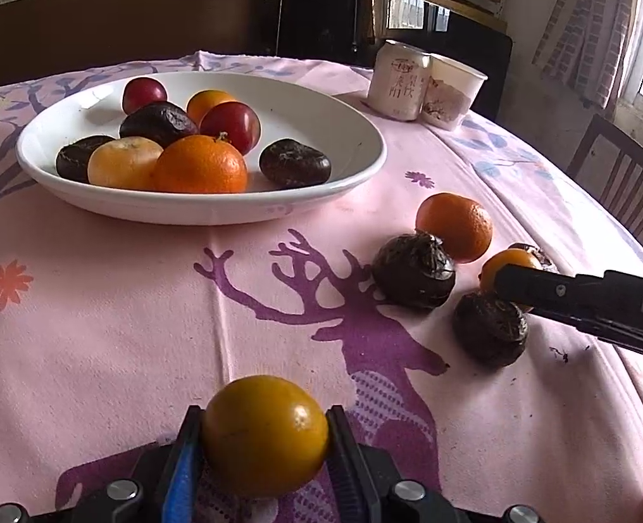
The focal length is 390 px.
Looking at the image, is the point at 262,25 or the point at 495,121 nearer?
the point at 262,25

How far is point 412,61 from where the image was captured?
1.279 feet

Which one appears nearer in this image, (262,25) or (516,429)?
(516,429)

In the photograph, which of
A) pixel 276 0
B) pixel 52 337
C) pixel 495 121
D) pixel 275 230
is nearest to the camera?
pixel 52 337

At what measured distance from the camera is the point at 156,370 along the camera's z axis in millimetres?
133

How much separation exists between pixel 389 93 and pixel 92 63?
87.1 cm

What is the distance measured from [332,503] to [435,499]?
54 mm

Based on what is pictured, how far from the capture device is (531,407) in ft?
0.529

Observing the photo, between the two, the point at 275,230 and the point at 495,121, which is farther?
the point at 495,121

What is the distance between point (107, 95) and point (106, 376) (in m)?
0.272

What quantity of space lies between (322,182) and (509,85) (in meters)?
1.630

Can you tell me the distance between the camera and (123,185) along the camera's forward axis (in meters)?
0.172

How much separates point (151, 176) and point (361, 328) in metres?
0.124

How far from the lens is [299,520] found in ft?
0.342

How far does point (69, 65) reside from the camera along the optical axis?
2.616ft

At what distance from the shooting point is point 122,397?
0.396 feet

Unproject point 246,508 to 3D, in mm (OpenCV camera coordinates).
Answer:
(-22, 77, 104)

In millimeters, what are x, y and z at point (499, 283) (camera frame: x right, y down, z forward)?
(91, 8, 184)

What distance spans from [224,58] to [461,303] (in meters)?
0.502

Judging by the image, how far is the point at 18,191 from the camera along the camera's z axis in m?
0.197

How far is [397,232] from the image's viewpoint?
24.2 centimetres

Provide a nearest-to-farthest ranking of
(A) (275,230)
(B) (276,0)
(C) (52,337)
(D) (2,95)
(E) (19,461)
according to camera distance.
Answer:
(E) (19,461)
(C) (52,337)
(A) (275,230)
(D) (2,95)
(B) (276,0)

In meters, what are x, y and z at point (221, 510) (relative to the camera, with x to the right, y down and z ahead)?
(-0.030, 0.077, 0.101)
